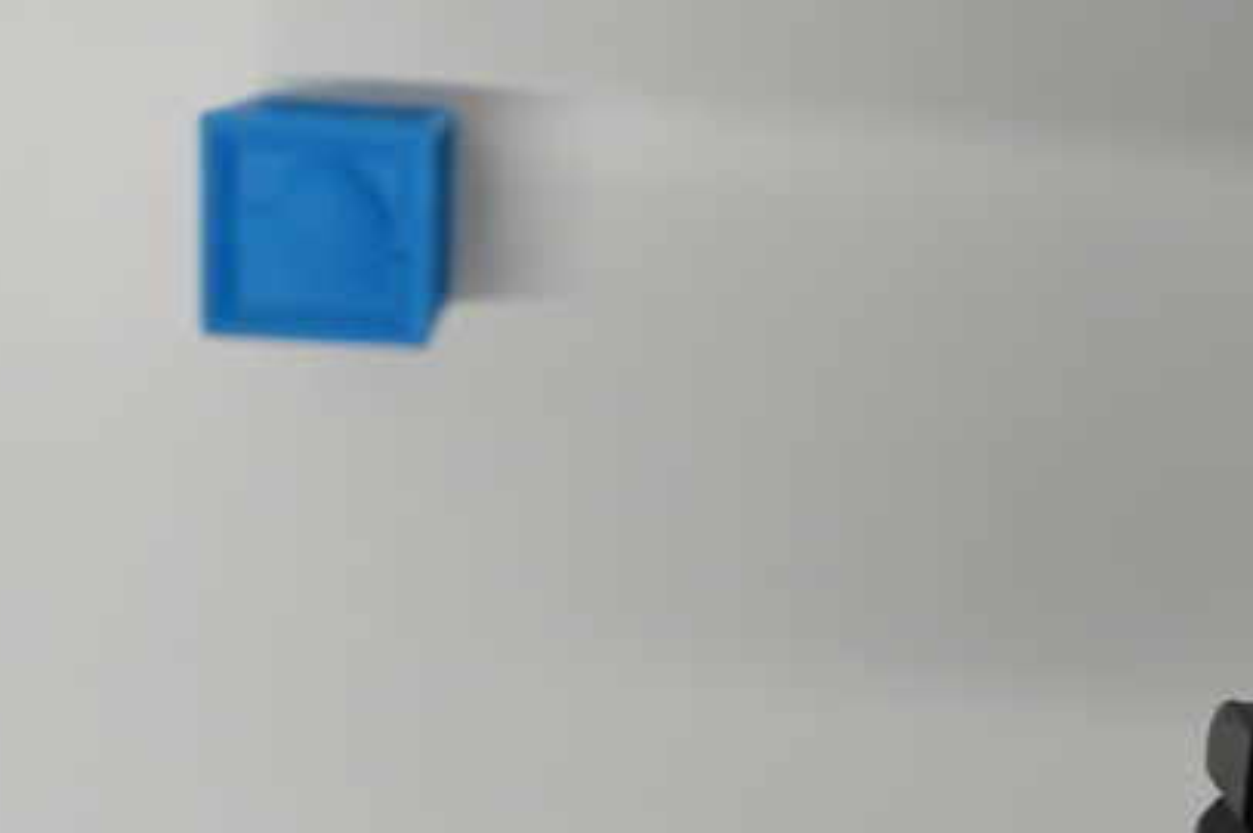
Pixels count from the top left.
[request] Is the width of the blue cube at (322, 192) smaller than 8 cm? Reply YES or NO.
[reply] YES.
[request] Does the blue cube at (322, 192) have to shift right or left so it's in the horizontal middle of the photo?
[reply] Right.
